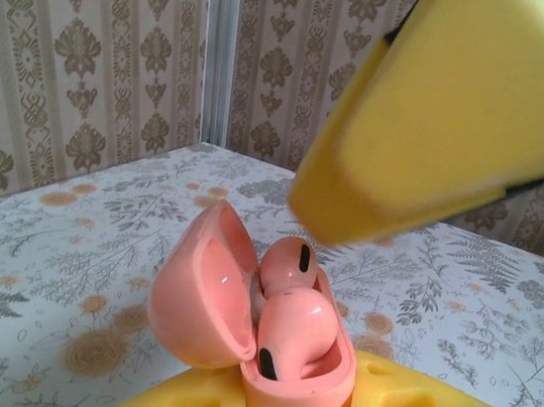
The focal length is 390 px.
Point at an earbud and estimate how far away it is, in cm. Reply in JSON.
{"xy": [299, 322], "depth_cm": 6.9}
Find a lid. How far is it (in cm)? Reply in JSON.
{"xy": [200, 298], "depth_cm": 5.9}
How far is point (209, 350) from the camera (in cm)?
6.1
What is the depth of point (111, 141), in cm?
61.9
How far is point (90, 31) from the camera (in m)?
0.526
